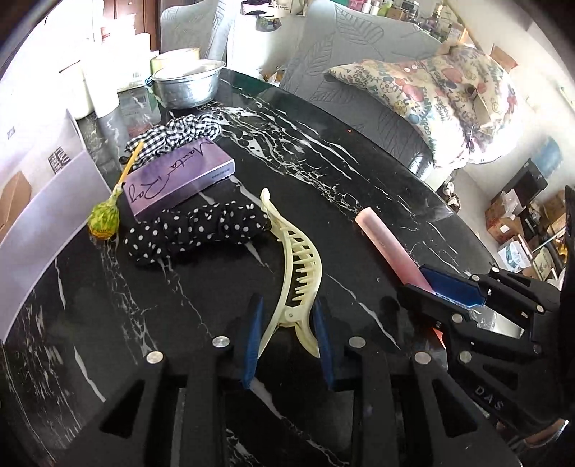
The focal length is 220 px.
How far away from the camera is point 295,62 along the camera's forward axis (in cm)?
39.2

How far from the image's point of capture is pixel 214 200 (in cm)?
16.2

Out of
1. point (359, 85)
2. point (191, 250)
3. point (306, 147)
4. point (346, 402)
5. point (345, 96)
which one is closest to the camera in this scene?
point (346, 402)

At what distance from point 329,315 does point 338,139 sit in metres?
0.21

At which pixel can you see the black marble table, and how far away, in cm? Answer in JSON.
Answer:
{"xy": [359, 172], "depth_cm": 20.5}

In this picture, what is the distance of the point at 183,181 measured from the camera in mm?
147

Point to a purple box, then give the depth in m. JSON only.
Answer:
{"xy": [176, 176], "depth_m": 0.149}

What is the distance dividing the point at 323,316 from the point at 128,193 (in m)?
0.16

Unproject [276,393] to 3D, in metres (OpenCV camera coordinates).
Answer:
(-0.005, 0.085, 0.104)

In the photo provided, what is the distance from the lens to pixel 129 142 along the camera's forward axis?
13.1 cm

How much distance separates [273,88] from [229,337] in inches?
13.87

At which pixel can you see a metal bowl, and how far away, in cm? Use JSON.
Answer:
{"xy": [187, 84], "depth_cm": 18.8}

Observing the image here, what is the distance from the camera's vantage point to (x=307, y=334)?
11.5cm

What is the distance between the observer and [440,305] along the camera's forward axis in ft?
0.35

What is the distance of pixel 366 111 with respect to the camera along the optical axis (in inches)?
13.97

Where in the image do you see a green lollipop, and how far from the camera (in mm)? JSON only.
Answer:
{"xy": [104, 219], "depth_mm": 117}

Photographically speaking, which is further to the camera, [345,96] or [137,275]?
[345,96]

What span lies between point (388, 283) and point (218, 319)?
4.70 inches

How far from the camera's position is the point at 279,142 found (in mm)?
210

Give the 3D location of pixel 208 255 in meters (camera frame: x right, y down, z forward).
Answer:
(-0.052, 0.008, 0.140)

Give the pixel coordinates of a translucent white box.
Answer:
(43,201)

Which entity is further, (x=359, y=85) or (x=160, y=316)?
(x=359, y=85)

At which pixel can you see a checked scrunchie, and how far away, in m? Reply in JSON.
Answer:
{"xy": [180, 131], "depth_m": 0.159}
